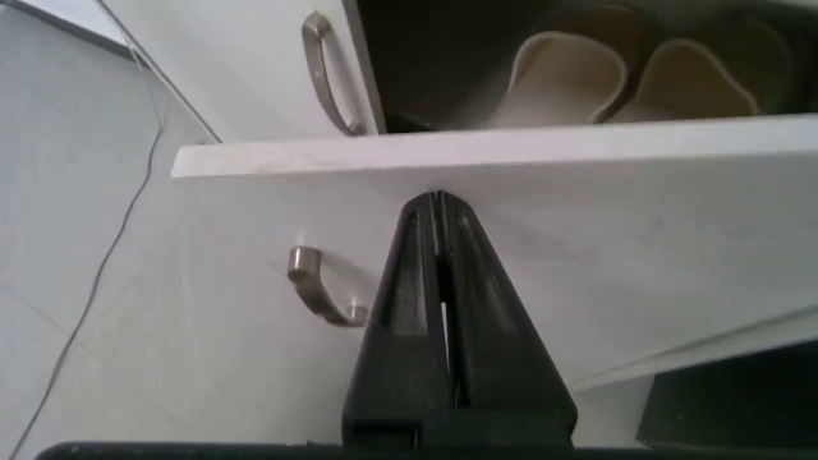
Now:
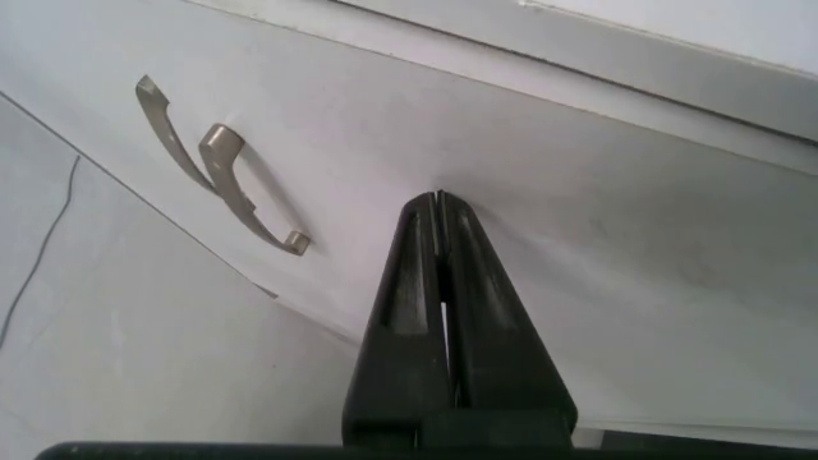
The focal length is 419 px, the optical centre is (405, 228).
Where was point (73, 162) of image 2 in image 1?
[155, 137]
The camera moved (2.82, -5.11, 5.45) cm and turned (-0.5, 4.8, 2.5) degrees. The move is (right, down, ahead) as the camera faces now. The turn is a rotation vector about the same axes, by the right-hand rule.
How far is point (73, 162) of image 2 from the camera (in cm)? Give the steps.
Same point in image 1: (155, 137)
Lens distortion: small
Corrected for the turn = (155, 137) rotated by (0.5, -4.8, -2.5) degrees = (100, 140)
Disparity in x = 100 - 73 = 27 px
Pixels from centre = 100 - 405 = -305 px
Depth = (focal length * move right - pixels from centre * move ahead) / disparity = (419 * 2.82 - (-305) * 5.45) / 27 = (1181.58 - (-1662.25)) / 27 = 2843.83 / 27 = 105.3 cm
